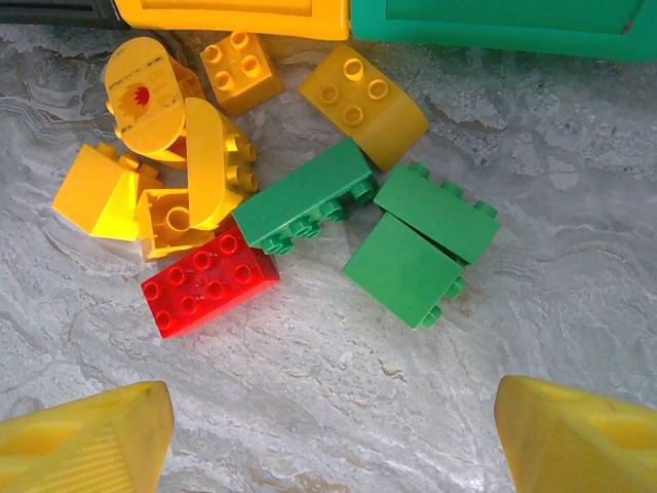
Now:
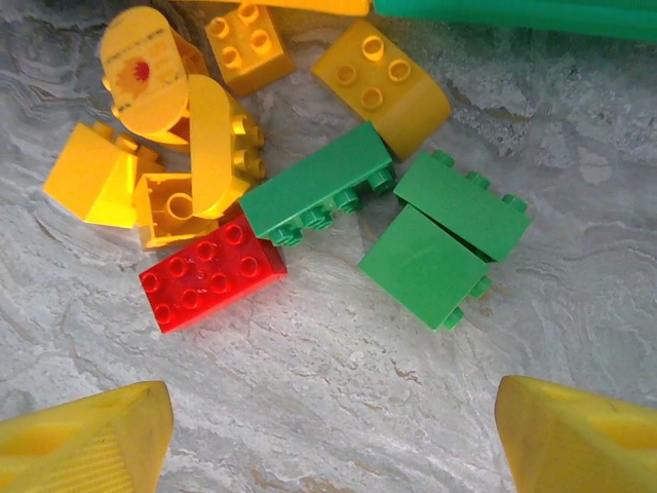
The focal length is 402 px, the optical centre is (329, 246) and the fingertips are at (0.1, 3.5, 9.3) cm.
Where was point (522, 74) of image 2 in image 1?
[493, 89]
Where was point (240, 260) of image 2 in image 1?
[235, 268]
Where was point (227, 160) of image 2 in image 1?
[221, 175]
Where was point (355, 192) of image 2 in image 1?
[339, 202]
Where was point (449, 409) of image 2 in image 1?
[433, 405]
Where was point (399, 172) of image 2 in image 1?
[381, 182]
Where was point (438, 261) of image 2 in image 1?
[417, 264]
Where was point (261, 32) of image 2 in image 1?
[251, 57]
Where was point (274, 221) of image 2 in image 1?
[265, 230]
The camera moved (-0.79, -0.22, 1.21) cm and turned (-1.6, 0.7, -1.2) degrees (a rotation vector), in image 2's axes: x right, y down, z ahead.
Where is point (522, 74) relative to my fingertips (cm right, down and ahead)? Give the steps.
Match in image 1: (493, 89)
Lens distortion: small
Corrected for the turn = (493, 89) rotated by (1.6, -0.7, 1.2) degrees = (492, 80)
Parallax in x = 492 - 522 = -30 px
Pixels from centre = 492 - 329 = 163 px
Depth = (focal length * move right - pixels from centre * move ahead) / parallax = (402 * (-0.79) - 163 * 1.21) / (-30) = (-317.58 - 197.23) / (-30) = -514.81 / (-30) = 17.2 cm
Right of the camera = (x - centre x) * depth / focal length = (522 - 329) * 17.2 / 402 = 8.3 cm
Down from the camera = (y - centre y) * depth / focal length = (74 - 246) * 17.2 / 402 = -7.4 cm
From the fingertips = (right, down, depth) - fingertips = (8.3, -7.4, 17.2) - (0.1, 3.5, 9.3) = (8.2, -10.9, 7.9) cm
Would the fingertips close on that exact spot? no
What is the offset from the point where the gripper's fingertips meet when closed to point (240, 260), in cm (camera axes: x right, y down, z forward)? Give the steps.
Match in image 1: (235, 268)
Lens distortion: small, but the parallax is too slight for a reliable depth
Estimated depth ~ 17.7 cm
Right of the camera = (x - centre x) * depth / focal length = (240 - 329) * 17.7 / 402 = -3.9 cm
Down from the camera = (y - centre y) * depth / focal length = (260 - 246) * 17.7 / 402 = 0.6 cm
From the fingertips = (right, down, depth) - fingertips = (-3.9, 0.6, 17.7) - (0.1, 3.5, 9.3) = (-4.0, -2.9, 8.4) cm
Would the fingertips close on that exact spot? no
